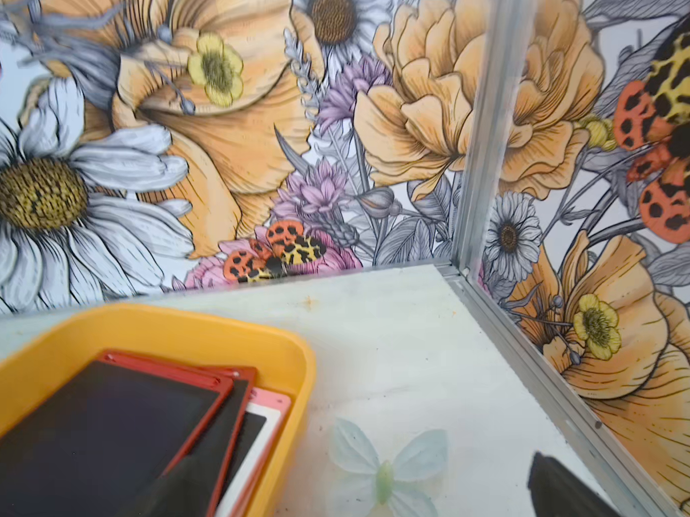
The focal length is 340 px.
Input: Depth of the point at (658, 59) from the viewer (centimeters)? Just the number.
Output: 27
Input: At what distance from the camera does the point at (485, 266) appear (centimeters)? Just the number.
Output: 53
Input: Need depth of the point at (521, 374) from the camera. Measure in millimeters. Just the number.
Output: 347
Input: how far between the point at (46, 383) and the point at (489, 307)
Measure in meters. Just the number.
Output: 0.50
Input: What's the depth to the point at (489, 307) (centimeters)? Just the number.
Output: 47
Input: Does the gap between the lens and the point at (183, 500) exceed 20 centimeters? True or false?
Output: false
